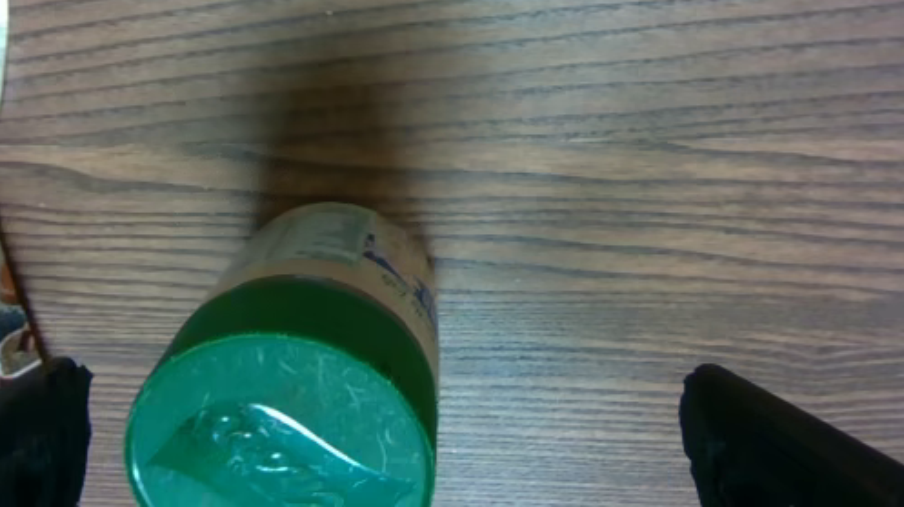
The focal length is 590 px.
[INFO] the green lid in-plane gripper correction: 2.5 cm to the left; 2.2 cm down
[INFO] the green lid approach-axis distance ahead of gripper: 1.3 cm
